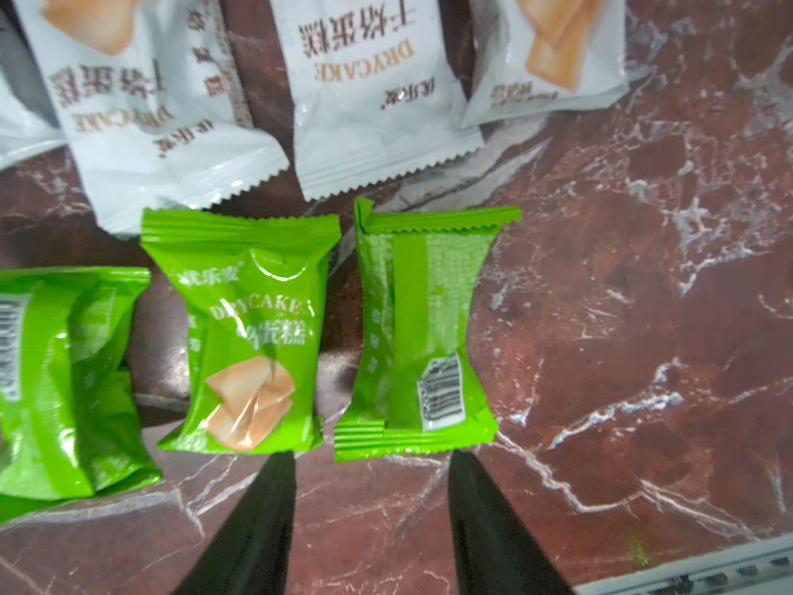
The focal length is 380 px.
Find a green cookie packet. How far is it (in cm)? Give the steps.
Position in the image: (419, 407)
Opposite edges: (415, 454), (437, 213)
Apparent span = sqrt((437 - 415)^2 + (454 - 213)^2) = 242 px
Actual span: about 7.3 cm
Depth = focal length * actual span / apparent span = 380 * 7.3 / 242 = 11.5 cm
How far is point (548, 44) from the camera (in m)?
0.10
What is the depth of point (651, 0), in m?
0.12
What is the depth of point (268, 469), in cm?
8.5
